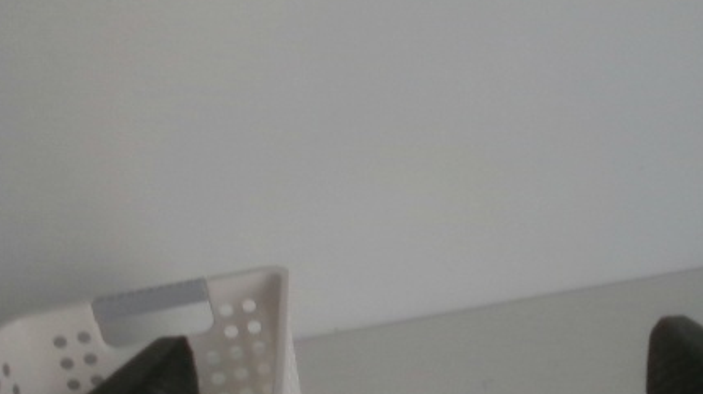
### Out of the spot at pixel (154, 191) and the spot at pixel (204, 376), which is closer in? Use a full sentence.
Of the spot at pixel (154, 191) and the spot at pixel (204, 376), the lower depth value goes to the spot at pixel (204, 376).

### Out of the spot at pixel (653, 215) and the dustbin seen at (237, 337), which is closer in? Use a full sentence.
Of the spot at pixel (653, 215) and the dustbin seen at (237, 337), the lower depth value goes to the dustbin seen at (237, 337).

### Out of the spot at pixel (605, 266) and the spot at pixel (237, 36), which is closer in? Use a full sentence.
Of the spot at pixel (605, 266) and the spot at pixel (237, 36), the lower depth value goes to the spot at pixel (237, 36).

